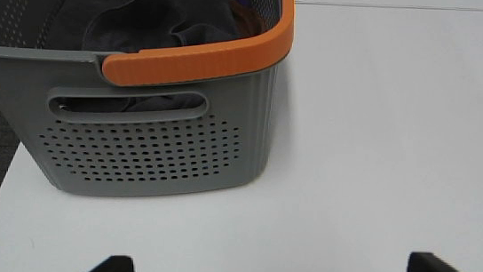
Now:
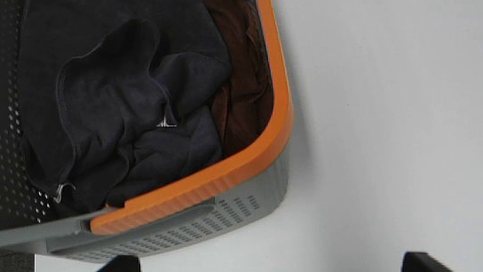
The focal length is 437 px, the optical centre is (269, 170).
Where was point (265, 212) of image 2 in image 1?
[239, 181]
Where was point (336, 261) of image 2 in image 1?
[297, 236]
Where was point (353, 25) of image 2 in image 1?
[344, 70]
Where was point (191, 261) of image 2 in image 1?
[157, 211]
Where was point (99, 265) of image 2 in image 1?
[65, 198]
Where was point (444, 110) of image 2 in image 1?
[410, 140]
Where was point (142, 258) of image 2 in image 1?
[110, 199]
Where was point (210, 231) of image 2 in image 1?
[187, 173]
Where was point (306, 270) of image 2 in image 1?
[267, 238]
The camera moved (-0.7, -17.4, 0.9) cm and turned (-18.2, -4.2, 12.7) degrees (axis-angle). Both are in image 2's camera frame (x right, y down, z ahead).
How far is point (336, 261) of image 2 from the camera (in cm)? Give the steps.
Match in image 1: (297, 236)
Lens distortion: small
With the camera's turn undone = (297, 236) rotated by (18.2, 4.2, -12.7) degrees = (328, 85)
Disparity in y = 85 - 261 = -176 px
Pixels from centre = 85 - 170 = -85 px
Depth = (focal length * move down - pixels from centre * move ahead) / disparity = (437 * (-17.4) - (-85) * 0.9) / (-176) = (-7603.8 - (-76.5)) / (-176) = -7527.3 / (-176) = 42.8 cm
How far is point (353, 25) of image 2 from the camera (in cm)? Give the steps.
Match in image 1: (344, 70)
Lens distortion: small
With the camera's turn undone = (344, 70) rotated by (18.2, 4.2, -12.7) degrees = (346, -117)
Disparity in y = -117 - 25 = -142 px
Pixels from centre = -117 - 170 = -287 px
Depth = (focal length * move down - pixels from centre * move ahead) / disparity = (437 * (-17.4) - (-287) * 0.9) / (-142) = (-7603.8 - (-258.3)) / (-142) = -7345.5 / (-142) = 51.7 cm
